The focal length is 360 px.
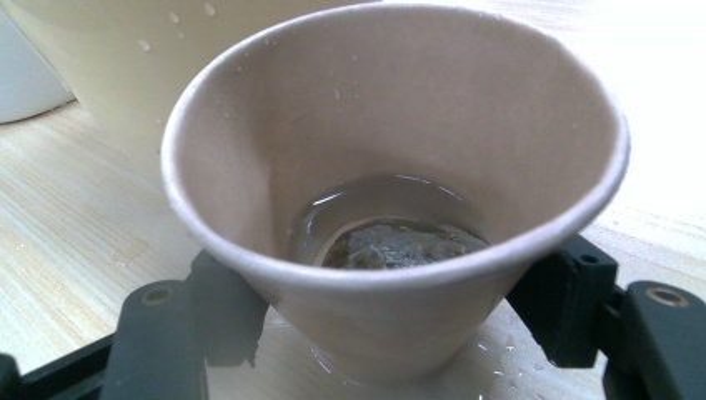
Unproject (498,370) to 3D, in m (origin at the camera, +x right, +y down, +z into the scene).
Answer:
(0.043, 0.051, 0.107)

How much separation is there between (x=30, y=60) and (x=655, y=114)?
33.6 cm

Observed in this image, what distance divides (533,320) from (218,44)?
0.363ft

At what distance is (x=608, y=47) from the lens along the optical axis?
219mm

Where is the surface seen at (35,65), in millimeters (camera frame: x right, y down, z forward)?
(-184, -78, 210)

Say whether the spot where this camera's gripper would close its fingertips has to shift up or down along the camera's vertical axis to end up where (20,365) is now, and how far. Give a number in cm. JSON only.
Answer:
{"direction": "down", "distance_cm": 4.9}

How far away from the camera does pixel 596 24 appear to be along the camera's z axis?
0.786 feet

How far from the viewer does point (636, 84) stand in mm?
193

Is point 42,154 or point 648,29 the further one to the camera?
point 648,29

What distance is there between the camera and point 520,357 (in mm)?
109

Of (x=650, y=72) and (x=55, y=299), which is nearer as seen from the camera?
(x=55, y=299)

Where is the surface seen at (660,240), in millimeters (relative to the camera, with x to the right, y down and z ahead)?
(112, 15, 130)

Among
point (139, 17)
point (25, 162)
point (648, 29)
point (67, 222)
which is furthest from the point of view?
point (648, 29)

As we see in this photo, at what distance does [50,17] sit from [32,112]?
166 millimetres

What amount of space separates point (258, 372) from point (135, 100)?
0.319 feet

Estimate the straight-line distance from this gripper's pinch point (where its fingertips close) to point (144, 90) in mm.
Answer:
87

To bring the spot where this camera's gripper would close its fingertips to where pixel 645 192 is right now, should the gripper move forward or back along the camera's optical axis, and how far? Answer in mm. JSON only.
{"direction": "forward", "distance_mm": 33}

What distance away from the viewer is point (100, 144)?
7.86 inches

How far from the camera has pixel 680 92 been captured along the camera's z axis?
0.605ft

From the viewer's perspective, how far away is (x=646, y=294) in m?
0.061

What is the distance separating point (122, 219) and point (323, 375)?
11.6 cm

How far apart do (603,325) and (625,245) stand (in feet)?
0.272

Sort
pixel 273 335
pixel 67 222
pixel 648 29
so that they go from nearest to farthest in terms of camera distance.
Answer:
pixel 273 335
pixel 67 222
pixel 648 29

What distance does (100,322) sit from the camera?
0.129 m

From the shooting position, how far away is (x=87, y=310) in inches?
5.20

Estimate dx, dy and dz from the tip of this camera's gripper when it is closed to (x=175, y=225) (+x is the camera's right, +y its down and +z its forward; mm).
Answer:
(-85, 5, 43)

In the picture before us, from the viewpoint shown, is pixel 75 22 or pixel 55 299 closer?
pixel 75 22
